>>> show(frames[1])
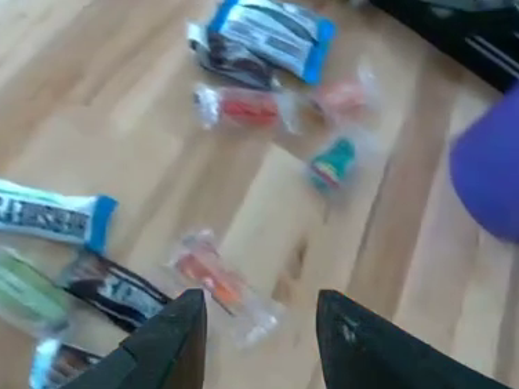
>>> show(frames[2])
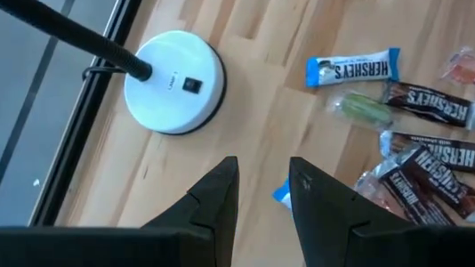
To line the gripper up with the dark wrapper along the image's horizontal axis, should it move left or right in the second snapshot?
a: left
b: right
b
